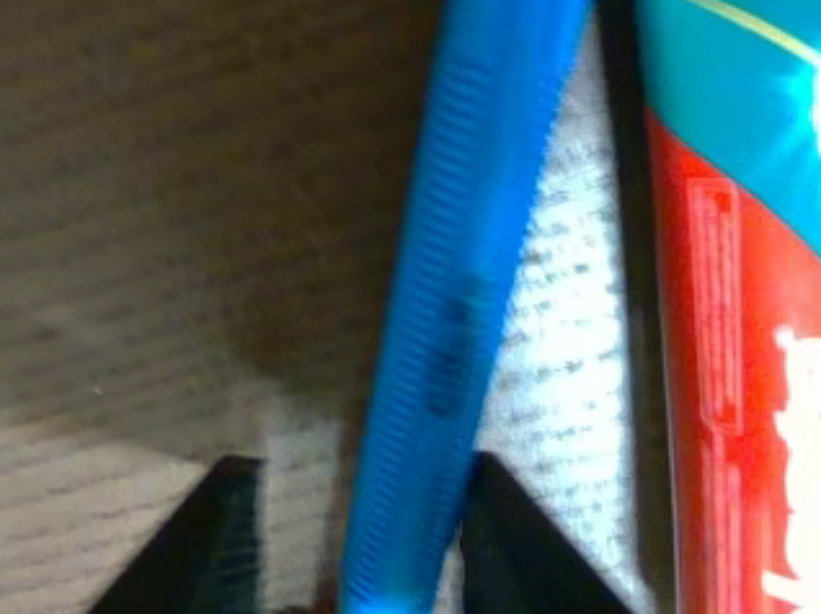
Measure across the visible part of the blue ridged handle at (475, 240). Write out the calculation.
True size ≈ 1.1 cm
Edge pixels: (403, 224), (523, 252)
Size in pixels = √((523 - 403)² + (252 - 224)²) = 123 px
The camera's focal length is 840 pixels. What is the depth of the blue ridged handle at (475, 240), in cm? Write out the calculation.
Depth = focal length · true size / size in pixels = 840 · 1.1 / 123 = 7.5 cm
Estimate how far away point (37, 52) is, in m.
0.081
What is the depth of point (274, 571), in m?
0.111
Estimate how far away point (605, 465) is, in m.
0.103
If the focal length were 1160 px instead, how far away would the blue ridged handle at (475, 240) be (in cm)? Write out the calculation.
Depth = focal length · true size / size in pixels = 1160 · 1.1 / 123 = 10.4 cm
